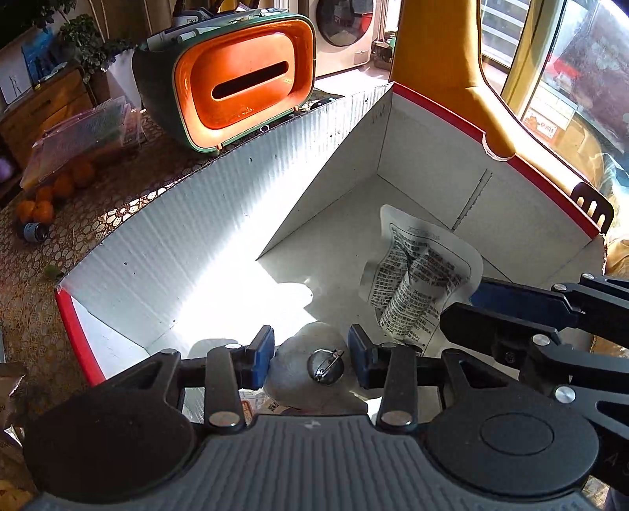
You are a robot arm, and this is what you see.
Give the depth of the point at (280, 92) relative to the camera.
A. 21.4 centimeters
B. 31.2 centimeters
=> B
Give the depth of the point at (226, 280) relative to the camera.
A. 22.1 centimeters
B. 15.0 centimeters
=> A
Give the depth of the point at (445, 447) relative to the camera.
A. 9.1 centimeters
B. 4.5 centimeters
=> B
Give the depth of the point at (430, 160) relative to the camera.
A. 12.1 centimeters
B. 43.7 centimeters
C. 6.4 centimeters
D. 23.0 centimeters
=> D
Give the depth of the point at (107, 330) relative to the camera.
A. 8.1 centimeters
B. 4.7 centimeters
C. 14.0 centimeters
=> C
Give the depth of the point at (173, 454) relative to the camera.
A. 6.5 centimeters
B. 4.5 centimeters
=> B
